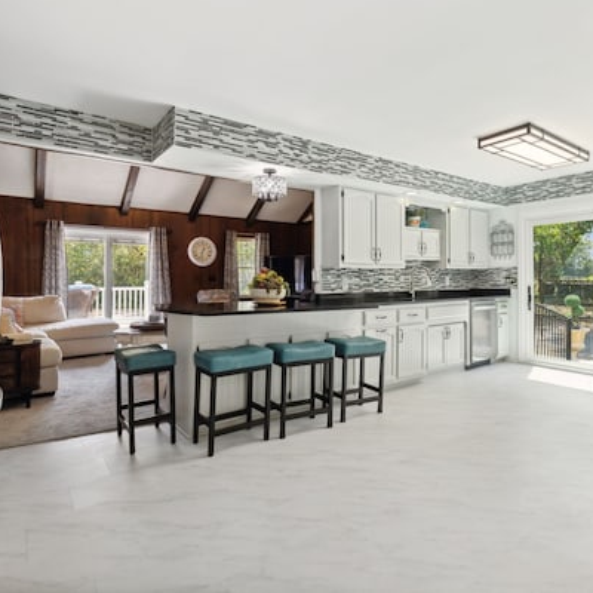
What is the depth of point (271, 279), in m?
3.88
